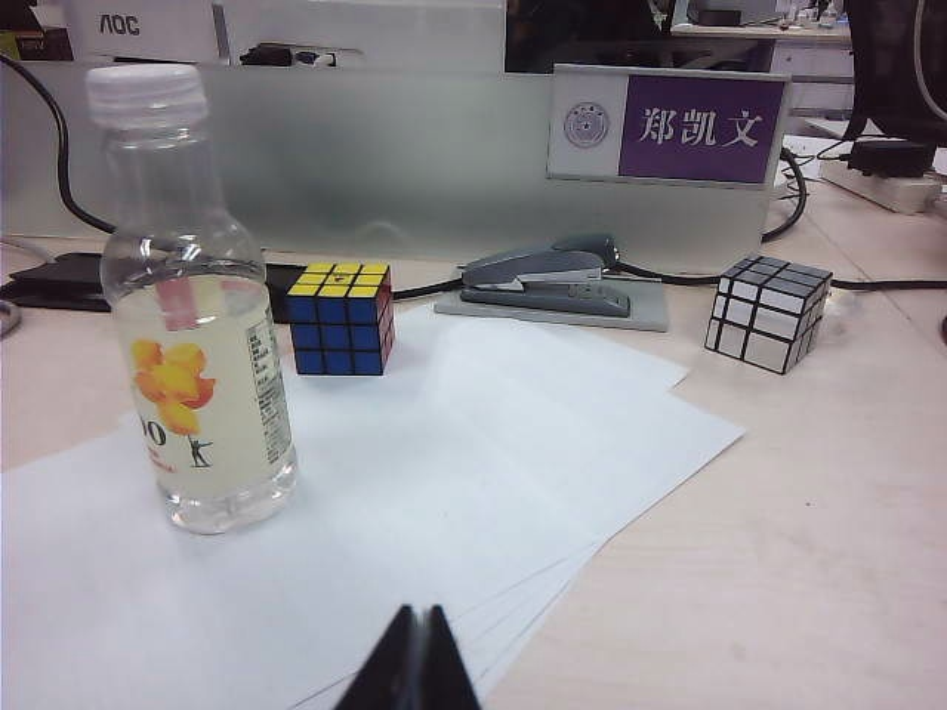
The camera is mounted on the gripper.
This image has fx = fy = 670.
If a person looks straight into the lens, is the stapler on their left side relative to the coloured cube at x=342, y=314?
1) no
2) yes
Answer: 2
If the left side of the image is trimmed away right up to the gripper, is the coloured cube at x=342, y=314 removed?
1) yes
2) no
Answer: 1
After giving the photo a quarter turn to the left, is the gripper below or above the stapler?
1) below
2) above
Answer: 1
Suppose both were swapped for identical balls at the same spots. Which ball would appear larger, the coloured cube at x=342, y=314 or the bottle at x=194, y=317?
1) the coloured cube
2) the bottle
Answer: 2
